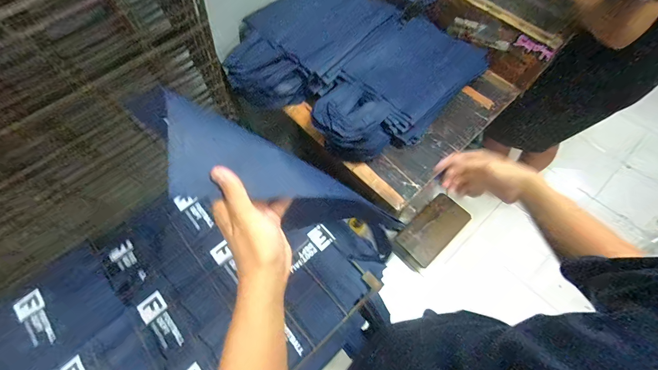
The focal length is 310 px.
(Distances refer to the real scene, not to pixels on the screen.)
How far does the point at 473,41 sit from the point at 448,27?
90 millimetres

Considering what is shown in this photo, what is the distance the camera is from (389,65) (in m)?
0.90

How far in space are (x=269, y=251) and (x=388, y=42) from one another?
0.83m

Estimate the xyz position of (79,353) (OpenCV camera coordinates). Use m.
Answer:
(-0.604, 0.409, 0.761)

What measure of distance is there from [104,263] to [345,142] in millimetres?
737

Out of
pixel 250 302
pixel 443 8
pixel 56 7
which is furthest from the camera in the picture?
pixel 443 8

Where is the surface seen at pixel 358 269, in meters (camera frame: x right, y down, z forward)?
(0.078, 0.219, 0.802)

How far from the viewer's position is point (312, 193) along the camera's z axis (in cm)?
93.3

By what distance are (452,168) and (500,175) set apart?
7.4cm

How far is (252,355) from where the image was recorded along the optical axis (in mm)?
267

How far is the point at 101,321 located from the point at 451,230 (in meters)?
1.25

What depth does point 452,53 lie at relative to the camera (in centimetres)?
94.3

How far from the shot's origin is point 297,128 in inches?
35.96

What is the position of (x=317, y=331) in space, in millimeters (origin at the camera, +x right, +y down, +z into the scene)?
(-26, 344, 731)

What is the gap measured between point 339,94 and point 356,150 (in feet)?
0.52

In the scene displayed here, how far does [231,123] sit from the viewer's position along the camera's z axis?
0.89 metres

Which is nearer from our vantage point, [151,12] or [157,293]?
[151,12]

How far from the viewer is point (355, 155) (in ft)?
2.56

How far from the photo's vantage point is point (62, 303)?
2.646ft

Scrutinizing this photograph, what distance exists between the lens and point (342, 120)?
774 millimetres

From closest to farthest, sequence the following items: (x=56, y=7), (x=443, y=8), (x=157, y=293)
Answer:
(x=56, y=7) → (x=157, y=293) → (x=443, y=8)

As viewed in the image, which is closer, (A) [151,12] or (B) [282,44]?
(A) [151,12]
